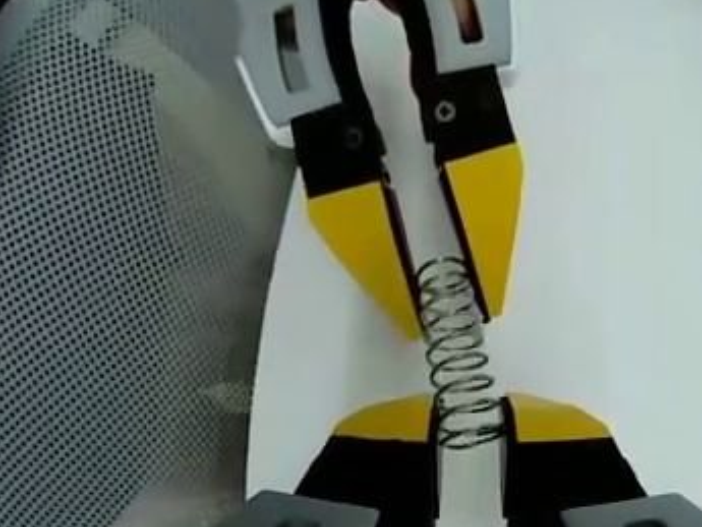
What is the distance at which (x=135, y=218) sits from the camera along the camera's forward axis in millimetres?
207

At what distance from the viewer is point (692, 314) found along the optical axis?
0.15 metres

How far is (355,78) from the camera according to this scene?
0.12 meters

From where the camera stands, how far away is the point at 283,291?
21.5 cm

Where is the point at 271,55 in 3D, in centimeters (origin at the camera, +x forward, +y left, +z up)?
(11.1, 2.5, 5.7)

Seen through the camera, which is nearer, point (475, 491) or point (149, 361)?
point (475, 491)

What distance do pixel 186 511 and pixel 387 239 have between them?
0.22 m

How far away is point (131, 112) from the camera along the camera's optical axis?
0.19m

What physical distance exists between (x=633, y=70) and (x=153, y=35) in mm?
281

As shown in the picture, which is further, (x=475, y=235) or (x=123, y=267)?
(x=123, y=267)

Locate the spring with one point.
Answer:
(458, 342)

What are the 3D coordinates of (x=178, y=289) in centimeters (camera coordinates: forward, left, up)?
(23.1, 9.9, -1.7)

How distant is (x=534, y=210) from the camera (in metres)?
0.19

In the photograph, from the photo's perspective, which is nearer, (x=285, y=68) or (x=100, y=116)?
(x=285, y=68)

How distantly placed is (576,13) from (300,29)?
225 mm

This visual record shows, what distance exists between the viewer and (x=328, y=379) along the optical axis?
19.5 cm

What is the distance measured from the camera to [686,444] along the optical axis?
13.8 cm

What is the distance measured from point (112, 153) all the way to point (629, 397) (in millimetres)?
270
